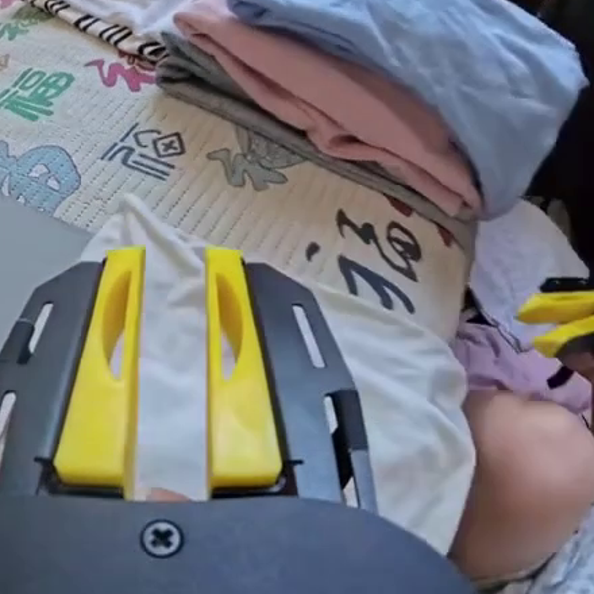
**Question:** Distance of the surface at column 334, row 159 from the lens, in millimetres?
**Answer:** 410 millimetres.

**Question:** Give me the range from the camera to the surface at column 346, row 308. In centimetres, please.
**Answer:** 34.4 centimetres.

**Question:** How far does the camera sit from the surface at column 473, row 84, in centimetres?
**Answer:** 34.2 centimetres.

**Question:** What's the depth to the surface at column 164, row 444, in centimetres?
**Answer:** 24.8 centimetres.

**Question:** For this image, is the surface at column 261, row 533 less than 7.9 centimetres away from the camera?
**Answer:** Yes.

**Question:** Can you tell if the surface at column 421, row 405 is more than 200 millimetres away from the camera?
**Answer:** Yes.

